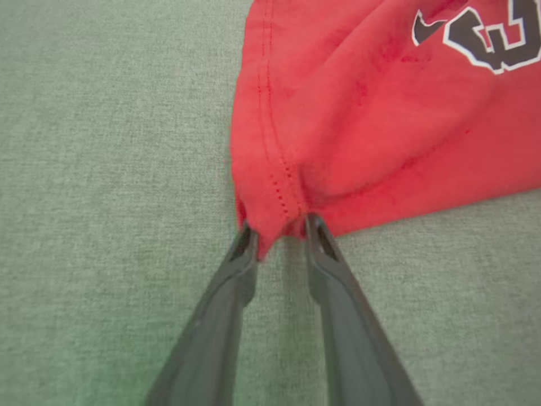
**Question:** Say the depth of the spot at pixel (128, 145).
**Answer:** 11.8 centimetres.

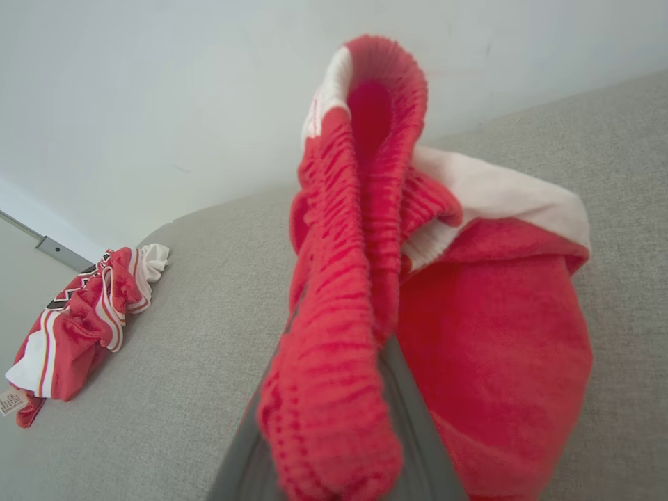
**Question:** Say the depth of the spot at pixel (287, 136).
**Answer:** 52.9 centimetres.

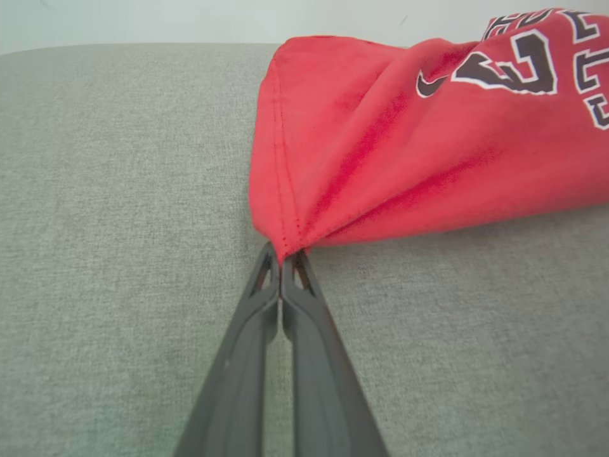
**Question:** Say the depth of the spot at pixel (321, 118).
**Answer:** 19.7 centimetres.

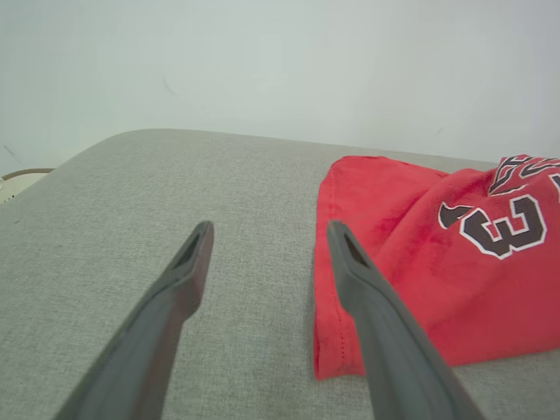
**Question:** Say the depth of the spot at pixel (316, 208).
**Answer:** 27.2 centimetres.

